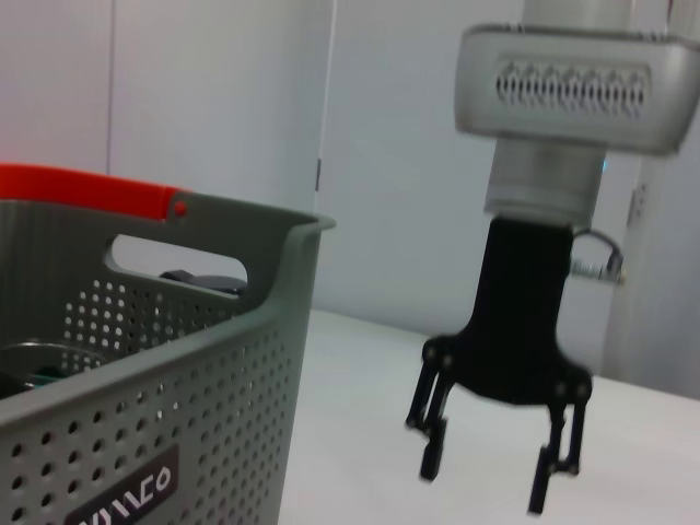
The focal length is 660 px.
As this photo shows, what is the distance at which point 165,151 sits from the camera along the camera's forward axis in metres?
0.615

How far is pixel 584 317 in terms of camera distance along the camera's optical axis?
0.816 metres

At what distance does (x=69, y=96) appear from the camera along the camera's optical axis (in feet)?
1.659

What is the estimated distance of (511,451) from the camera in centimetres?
55.3

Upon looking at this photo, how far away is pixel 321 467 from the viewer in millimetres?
486

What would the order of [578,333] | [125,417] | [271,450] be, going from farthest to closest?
[578,333], [271,450], [125,417]

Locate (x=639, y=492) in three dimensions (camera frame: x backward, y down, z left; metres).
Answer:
(-0.510, 0.172, -0.225)

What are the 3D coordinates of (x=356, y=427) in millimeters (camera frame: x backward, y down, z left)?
(-560, 135, -11)

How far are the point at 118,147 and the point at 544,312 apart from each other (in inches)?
15.76

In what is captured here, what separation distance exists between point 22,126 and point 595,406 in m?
0.573

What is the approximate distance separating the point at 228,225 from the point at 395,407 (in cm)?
27.2

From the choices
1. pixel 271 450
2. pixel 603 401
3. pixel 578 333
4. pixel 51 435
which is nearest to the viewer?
pixel 51 435

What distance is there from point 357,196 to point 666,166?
370 millimetres

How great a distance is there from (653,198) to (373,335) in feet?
1.195

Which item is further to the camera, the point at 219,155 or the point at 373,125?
the point at 373,125

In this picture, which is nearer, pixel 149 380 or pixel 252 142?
pixel 149 380

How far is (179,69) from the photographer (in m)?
0.614

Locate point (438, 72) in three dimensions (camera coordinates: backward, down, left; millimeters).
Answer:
(-828, -240, -118)

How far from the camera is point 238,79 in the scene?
0.704 metres

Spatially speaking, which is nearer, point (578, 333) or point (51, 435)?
point (51, 435)

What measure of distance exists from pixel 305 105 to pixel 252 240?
1.533 feet

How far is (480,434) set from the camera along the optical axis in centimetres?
57.7

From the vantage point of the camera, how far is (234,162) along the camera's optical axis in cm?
72.2
